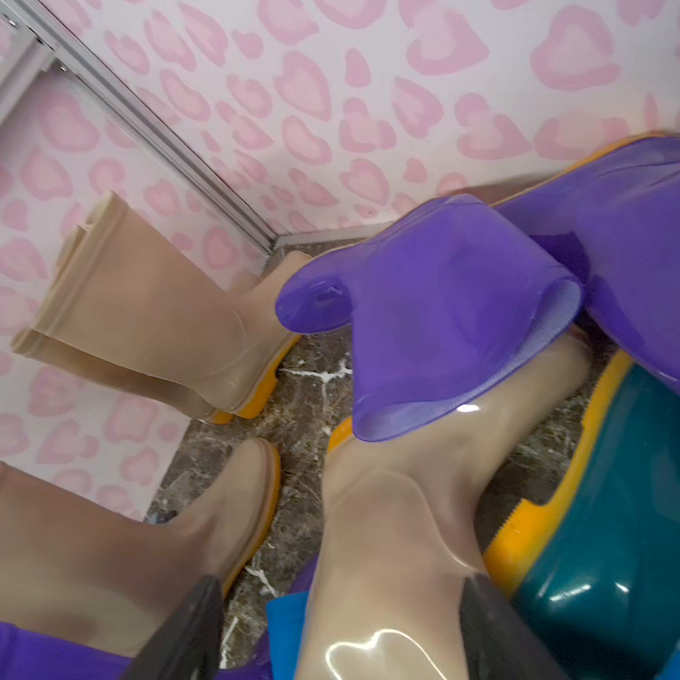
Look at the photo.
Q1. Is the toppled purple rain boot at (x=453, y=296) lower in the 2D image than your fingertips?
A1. Nope.

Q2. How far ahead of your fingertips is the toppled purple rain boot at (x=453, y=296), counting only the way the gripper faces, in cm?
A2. It's 24.2 cm.

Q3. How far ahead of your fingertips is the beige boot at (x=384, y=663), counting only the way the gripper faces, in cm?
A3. It's 7.1 cm.

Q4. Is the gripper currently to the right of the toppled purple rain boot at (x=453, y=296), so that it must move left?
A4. Nope.

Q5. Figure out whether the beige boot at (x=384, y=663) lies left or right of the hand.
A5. Right, no doubt.

